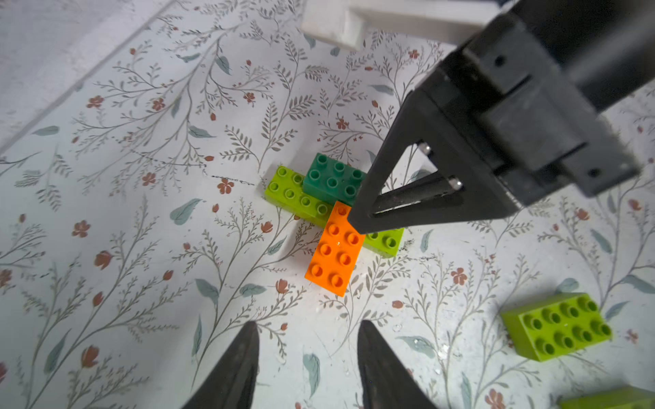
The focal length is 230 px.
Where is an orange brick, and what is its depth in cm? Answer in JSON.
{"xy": [339, 244], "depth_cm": 18.0}
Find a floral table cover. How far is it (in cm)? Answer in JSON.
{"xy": [148, 250], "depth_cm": 21.7}
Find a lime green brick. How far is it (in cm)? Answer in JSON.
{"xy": [553, 327], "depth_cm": 17.6}
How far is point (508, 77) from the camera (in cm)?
7.3
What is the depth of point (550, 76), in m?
0.069
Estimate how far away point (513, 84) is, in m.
0.073
